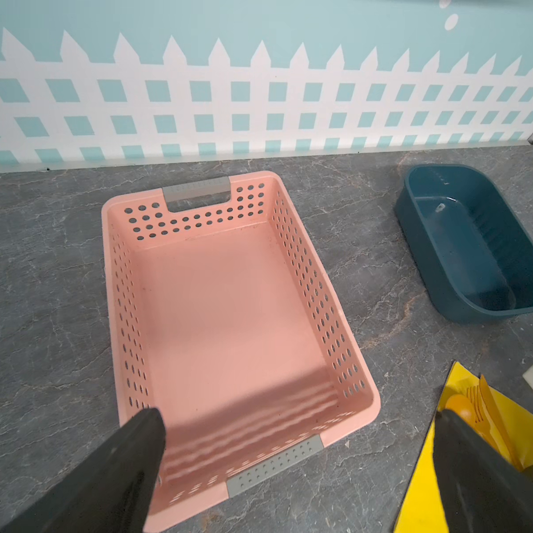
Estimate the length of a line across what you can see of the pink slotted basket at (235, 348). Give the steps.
Actual span ≈ 29.6 cm
Edge pixels: (196, 182), (265, 478)
Apparent span = √((265 - 196)² + (478 - 182)²) = 304 px
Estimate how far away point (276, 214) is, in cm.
41.5
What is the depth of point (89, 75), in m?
0.401
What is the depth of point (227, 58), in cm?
42.9
